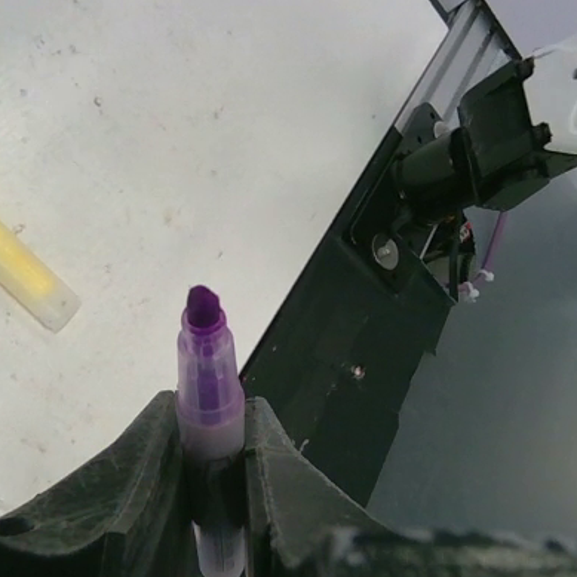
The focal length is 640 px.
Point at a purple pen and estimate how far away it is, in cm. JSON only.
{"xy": [208, 384], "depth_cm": 9.7}
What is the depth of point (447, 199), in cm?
50.8
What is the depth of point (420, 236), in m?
0.547
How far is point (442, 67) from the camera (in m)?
0.638
